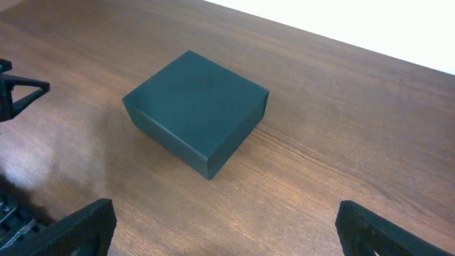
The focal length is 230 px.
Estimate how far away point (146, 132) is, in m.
0.46
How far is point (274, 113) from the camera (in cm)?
51.0
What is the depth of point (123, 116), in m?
0.50
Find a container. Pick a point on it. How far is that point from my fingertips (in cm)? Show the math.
Where the fingertips would meet: pixel (224, 211), depth: about 9.5 cm
Container: pixel (195, 107), depth: about 40.9 cm
Ahead = object depth - fingertip depth = 40.9 - 9.5 = 31.4 cm
Right of the fingertips: about -5.2 cm
Down from the fingertips: about -7.0 cm
Straight-line distance = sqrt(ahead^2 + right^2 + down^2) = sqrt(31.4^2 + (-5.2)^2 + (-7.0)^2) = 32.6 cm
